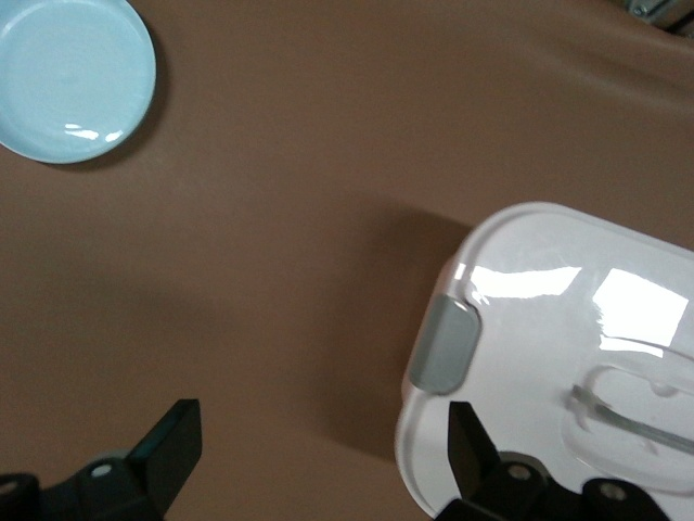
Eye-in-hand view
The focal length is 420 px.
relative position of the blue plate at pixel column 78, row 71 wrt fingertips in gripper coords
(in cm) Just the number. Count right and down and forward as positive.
-26.4, -23.4, 27.6
